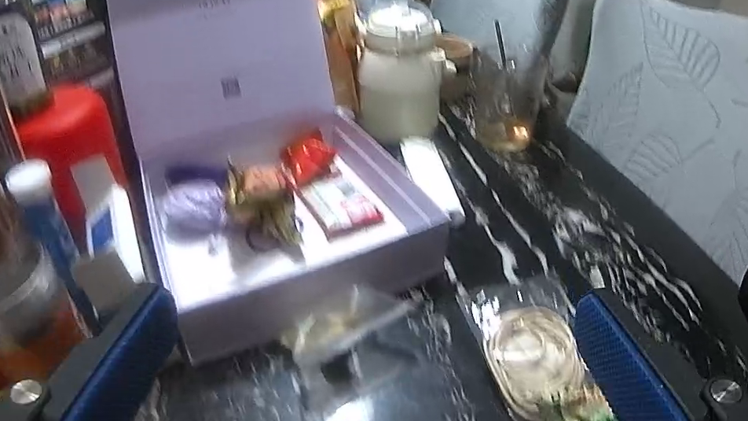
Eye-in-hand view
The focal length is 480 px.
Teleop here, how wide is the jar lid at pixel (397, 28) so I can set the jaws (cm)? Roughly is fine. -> About 8 centimetres
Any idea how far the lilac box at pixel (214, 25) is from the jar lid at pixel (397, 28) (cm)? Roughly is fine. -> About 19 centimetres
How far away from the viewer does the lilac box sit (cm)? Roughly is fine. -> About 46 centimetres
